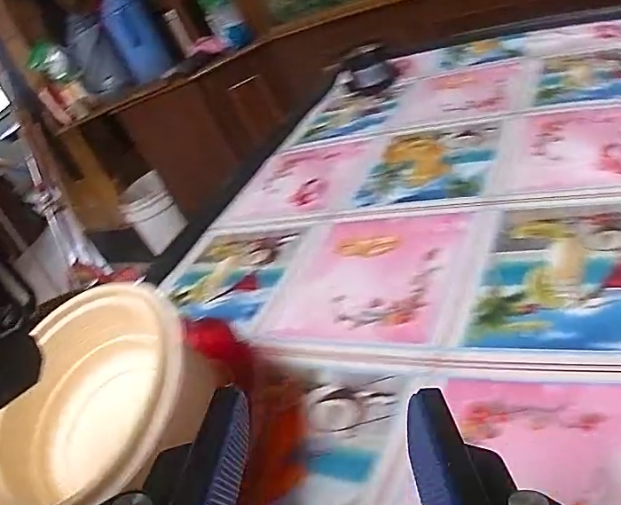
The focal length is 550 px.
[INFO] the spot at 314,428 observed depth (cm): 29.4
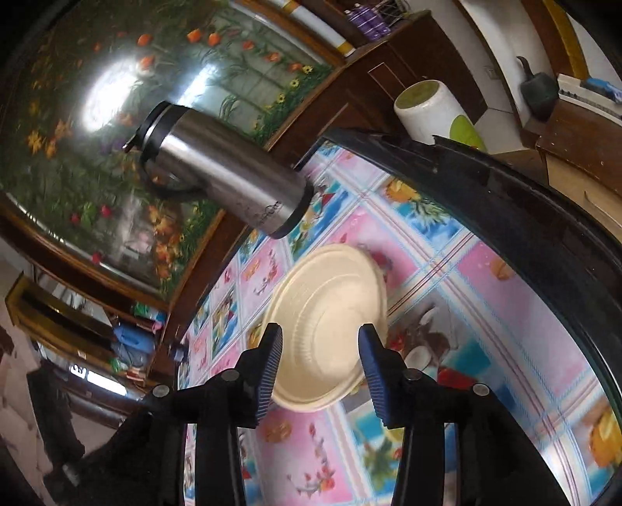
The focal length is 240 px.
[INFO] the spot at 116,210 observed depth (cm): 97.4
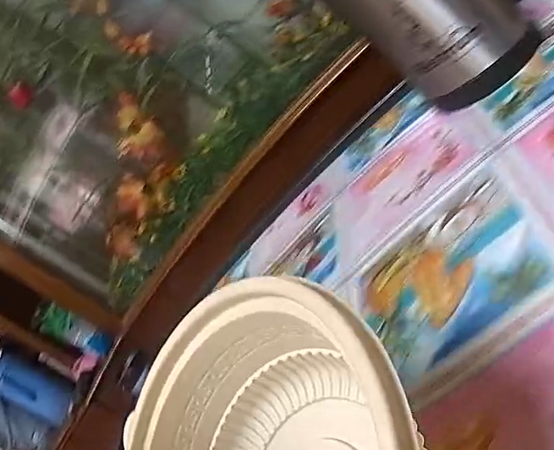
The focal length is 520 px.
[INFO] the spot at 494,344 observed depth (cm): 21.2
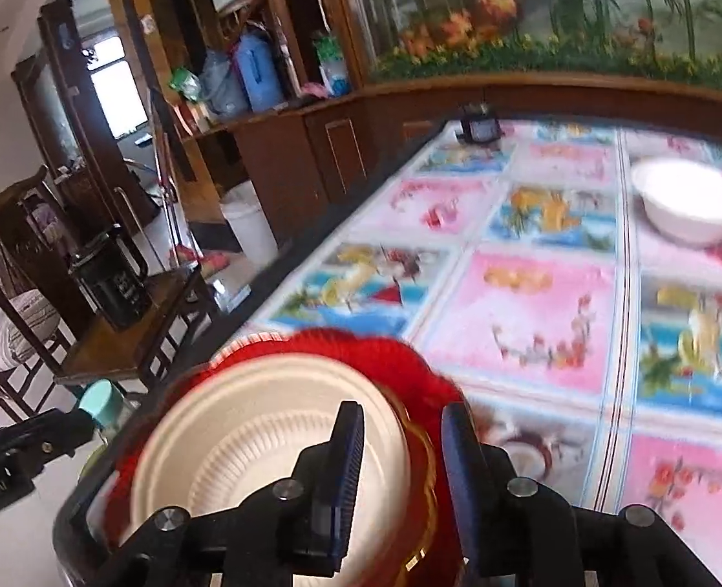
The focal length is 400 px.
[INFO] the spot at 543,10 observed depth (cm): 93.9
